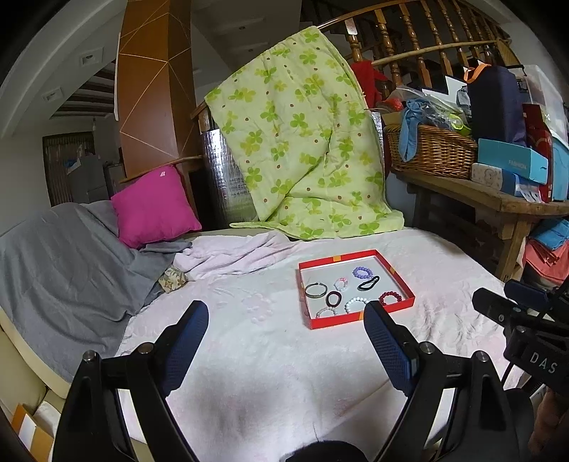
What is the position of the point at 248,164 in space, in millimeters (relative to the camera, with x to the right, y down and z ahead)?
(-195, -428, 1110)

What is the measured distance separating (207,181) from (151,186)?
16.01 inches

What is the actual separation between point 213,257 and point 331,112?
0.933m

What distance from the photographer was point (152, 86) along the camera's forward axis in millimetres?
768

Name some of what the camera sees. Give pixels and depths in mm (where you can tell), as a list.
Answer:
- shallow red tray (358,316): 459 mm
- metal bangle (315,290)
- magenta pillow (155,206): 841 mm
- dark red bead bracelet (390,297)
- purple bead bracelet (362,273)
- green clover quilt (302,149): 1034 mm

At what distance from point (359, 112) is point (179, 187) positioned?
39.63 inches

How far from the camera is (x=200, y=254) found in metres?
0.825

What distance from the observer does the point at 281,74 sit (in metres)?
0.934

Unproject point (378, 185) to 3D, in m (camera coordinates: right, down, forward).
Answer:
(0.516, -0.319, 1.082)

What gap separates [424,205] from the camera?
46.05 inches

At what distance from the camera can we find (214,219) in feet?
4.215

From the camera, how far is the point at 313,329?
0.472 m

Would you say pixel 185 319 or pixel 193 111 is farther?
pixel 193 111

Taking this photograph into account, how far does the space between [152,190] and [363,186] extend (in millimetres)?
1055

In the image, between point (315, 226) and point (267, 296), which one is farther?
point (315, 226)

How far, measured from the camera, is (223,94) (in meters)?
0.990

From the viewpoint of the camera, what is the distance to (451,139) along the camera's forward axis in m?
0.629

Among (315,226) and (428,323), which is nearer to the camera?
(428,323)
